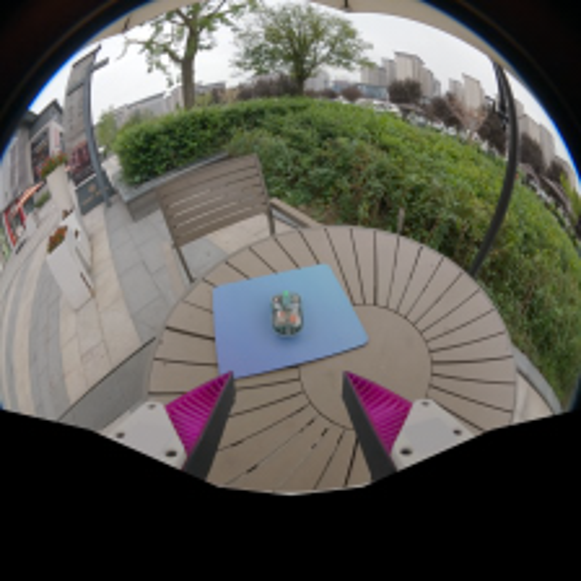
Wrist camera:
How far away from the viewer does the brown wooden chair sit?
854 millimeters
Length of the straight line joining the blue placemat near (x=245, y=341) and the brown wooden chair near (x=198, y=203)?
720 millimeters
